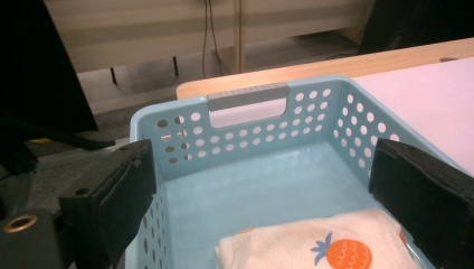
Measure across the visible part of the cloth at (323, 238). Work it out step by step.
True span: about 14.4 cm
Endpoints: (224, 238), (405, 238)
Span in the image = 405 - 224 = 181 px
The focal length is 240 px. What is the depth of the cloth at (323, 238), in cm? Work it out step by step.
Depth = focal length * true span / span in the image = 240 * 14.4 / 181 = 19.1 cm
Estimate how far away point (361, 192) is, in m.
0.240
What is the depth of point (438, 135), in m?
0.305
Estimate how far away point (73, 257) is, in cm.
6.1
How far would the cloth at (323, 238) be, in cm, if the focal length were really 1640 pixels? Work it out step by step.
Depth = focal length * true span / span in the image = 1640 * 14.4 / 181 = 130.5 cm
